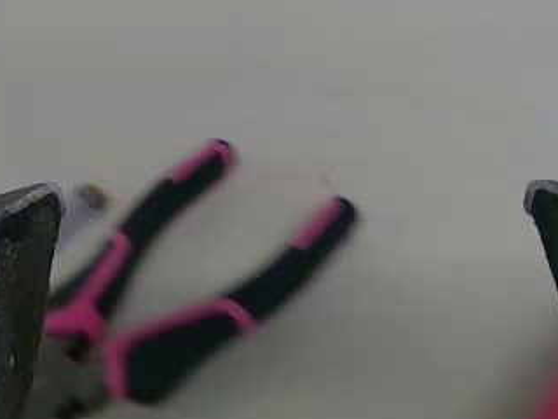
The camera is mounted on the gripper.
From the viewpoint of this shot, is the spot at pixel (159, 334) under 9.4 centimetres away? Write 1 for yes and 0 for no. 0
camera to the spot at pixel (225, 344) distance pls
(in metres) The spot at pixel (225, 344) sits about 0.205 metres away.
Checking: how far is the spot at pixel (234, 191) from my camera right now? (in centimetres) 26.3 centimetres, roughly.
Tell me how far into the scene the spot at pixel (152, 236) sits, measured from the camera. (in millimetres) The depth is 237 millimetres.
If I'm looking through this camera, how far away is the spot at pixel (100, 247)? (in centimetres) It's about 24.2 centimetres away.
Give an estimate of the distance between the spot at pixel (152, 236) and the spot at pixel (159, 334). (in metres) Estimated: 0.047 metres.
